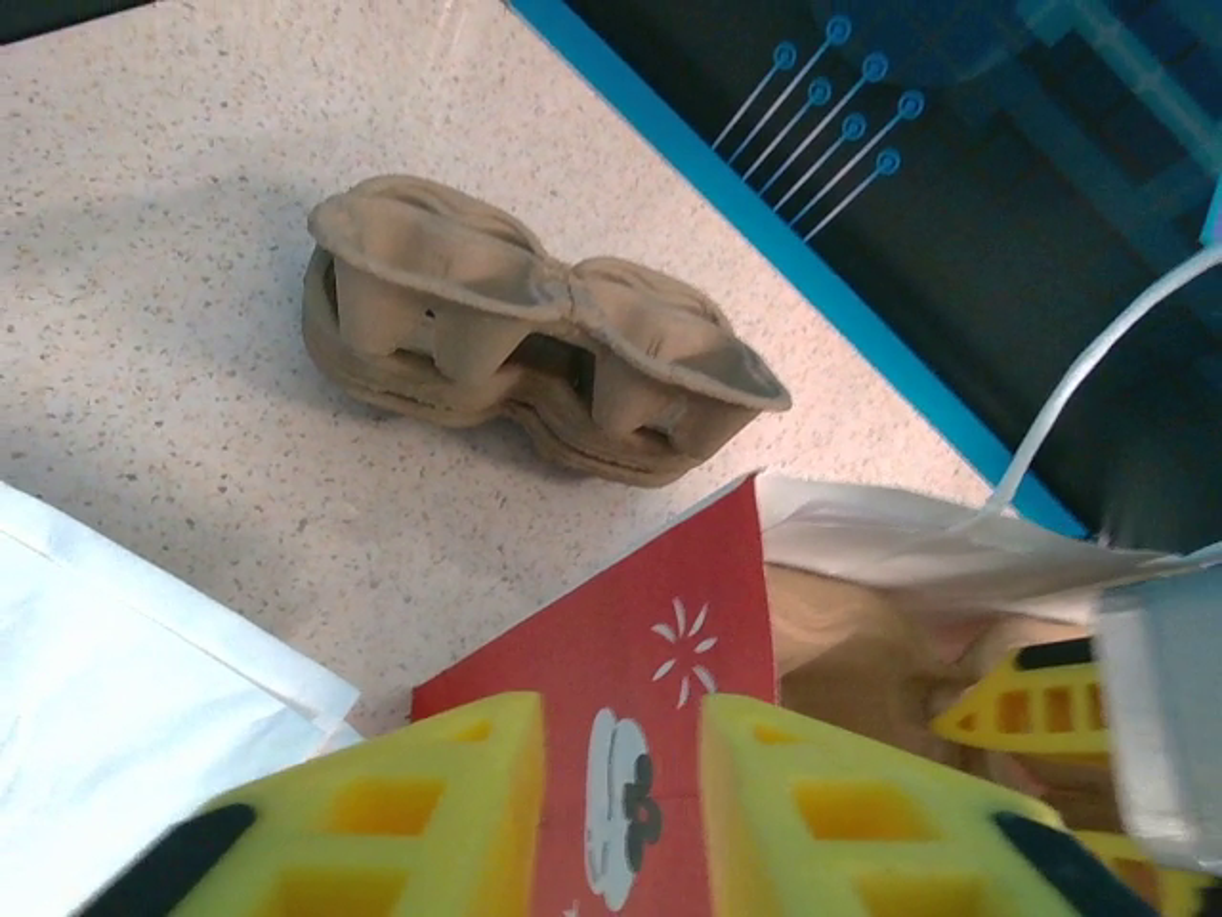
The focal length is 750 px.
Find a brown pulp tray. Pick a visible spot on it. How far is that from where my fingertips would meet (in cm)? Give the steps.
Where the fingertips would meet: pixel (620, 730), depth ≈ 9.3 cm
Brown pulp tray: pixel (440, 314), depth ≈ 28.3 cm
Forward = object depth - fingertip depth = 28.3 - 9.3 = 19.0 cm
Right of the fingertips ≈ -6.6 cm
Down from the fingertips ≈ -8.9 cm
Straight-line distance = sqrt(forward^2 + right^2 + down^2) = sqrt(19.0^2 + (-6.6)^2 + (-8.9)^2) = 22.0 cm
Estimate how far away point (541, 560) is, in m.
0.400
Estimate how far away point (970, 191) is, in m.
0.537
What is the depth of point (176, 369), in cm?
35.3
